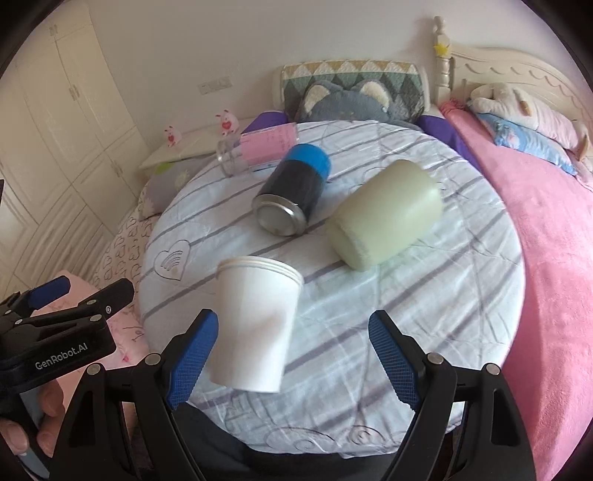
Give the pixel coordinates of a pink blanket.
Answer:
(549, 259)

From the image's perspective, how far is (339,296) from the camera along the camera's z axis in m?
0.20

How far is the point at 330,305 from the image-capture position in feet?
0.65

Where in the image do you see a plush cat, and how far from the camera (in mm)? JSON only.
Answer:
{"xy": [348, 102], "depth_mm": 745}

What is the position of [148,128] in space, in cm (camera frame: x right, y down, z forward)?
(-122.7, -106.9, 145.0)

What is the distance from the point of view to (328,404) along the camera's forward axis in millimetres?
147

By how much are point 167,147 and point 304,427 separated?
1776 mm

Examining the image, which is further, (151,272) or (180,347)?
(151,272)

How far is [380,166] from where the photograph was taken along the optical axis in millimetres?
310

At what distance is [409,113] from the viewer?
762mm

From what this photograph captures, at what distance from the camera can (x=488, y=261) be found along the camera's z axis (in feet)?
0.59

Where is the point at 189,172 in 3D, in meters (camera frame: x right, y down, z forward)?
(-0.524, -0.414, 1.034)

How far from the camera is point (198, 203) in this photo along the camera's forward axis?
34.0 cm

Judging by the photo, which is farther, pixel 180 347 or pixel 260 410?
pixel 260 410

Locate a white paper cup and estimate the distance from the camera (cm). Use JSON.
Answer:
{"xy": [256, 326], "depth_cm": 14.4}

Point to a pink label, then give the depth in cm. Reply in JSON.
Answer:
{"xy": [259, 150], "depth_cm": 32.2}

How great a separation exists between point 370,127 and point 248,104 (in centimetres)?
110.9

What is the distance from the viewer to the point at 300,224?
0.24 meters

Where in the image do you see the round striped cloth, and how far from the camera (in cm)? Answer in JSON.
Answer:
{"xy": [426, 296], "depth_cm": 17.9}

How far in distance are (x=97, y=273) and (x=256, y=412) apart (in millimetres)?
1403

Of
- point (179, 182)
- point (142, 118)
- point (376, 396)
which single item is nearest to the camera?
point (376, 396)

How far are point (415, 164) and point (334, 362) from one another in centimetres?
19.1
